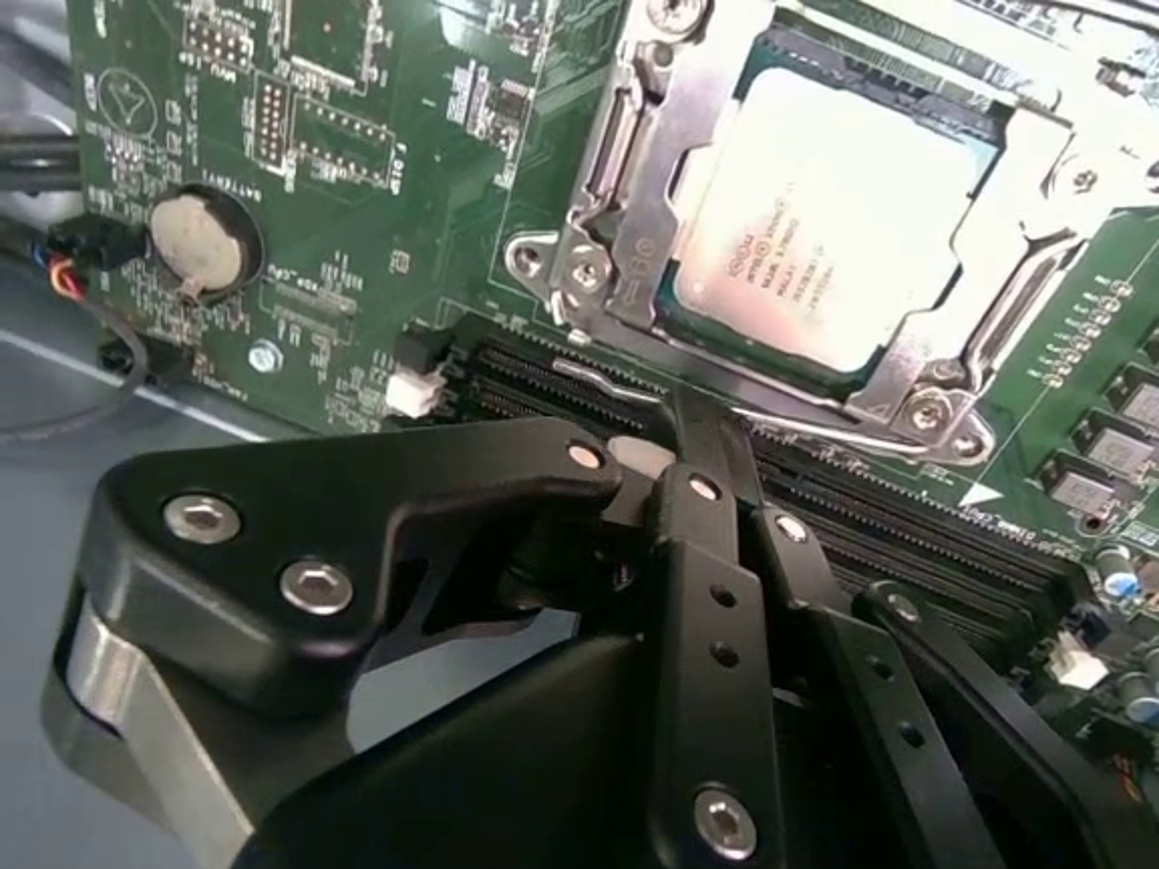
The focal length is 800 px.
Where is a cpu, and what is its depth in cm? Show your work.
Position in the image: (823, 210)
Opposite edges: (771, 349), (881, 104)
Size in the image = sqrt((881 - 771)^2 + (349 - 104)^2) = 269 px
Real size ≈ 4.4 cm
Depth = focal length * real size / size in the image = 800 * 4.4 / 269 = 13.1 cm
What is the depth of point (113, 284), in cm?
18.1
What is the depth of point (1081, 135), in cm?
12.3
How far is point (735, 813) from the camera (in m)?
0.066
